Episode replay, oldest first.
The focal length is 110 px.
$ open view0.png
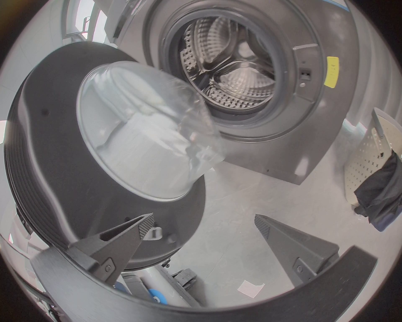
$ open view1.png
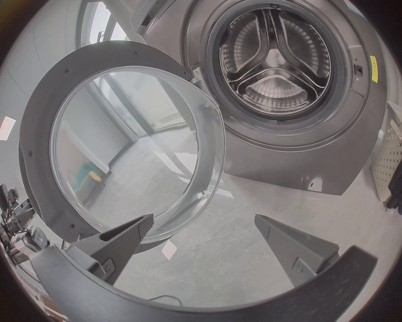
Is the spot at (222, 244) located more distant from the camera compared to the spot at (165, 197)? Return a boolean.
false

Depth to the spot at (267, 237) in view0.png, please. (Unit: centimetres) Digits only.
7.6

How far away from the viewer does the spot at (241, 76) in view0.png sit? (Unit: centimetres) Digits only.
41.0

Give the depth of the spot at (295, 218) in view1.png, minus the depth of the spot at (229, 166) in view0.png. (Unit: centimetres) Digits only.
-30.5

